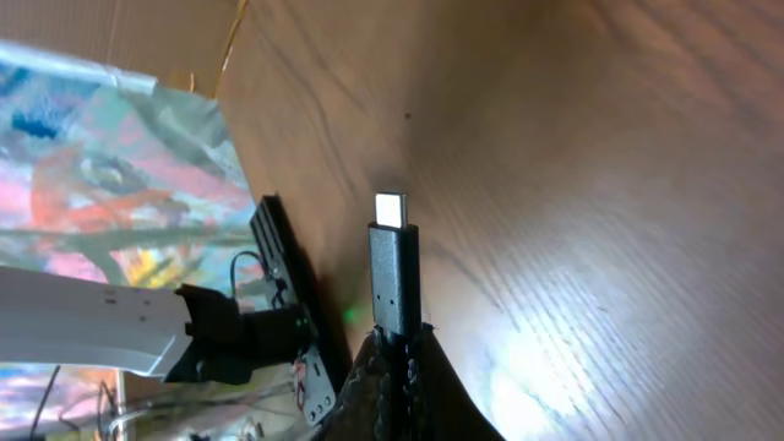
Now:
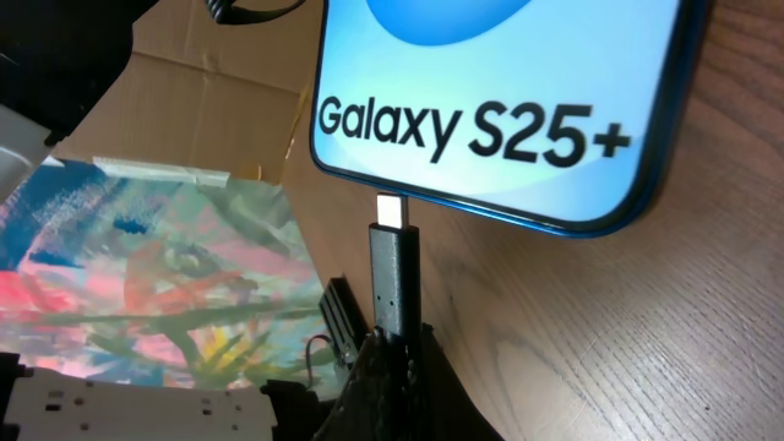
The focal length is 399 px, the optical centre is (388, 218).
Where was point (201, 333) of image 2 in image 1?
[126, 255]
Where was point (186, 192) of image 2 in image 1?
[105, 96]
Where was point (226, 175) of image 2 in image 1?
[152, 81]
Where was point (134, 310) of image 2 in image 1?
[44, 225]
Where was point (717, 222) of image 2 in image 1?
[637, 135]
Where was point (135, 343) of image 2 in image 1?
[48, 261]
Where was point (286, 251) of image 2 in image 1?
[221, 174]
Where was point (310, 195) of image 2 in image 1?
[247, 109]
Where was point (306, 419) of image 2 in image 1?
[228, 326]
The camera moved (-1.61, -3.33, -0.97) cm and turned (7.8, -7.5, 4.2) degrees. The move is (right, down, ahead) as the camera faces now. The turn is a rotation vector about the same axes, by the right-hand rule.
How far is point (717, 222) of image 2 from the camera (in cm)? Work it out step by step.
Match in image 1: (637, 135)
Lens distortion: small
Without the rotation = (637, 135) rotated by (-7.8, 7.5, -4.2) degrees = (704, 164)
Parallax in y = 164 - 222 = -58 px
Pixels from centre = 164 - 218 = -54 px
Depth = (focal length · move down - pixels from centre · move ahead) / parallax = (399 · (-3.33) - (-54) · (-0.97)) / (-58) = (-1328.67 - 52.38) / (-58) = -1381.05 / (-58) = 23.8 cm
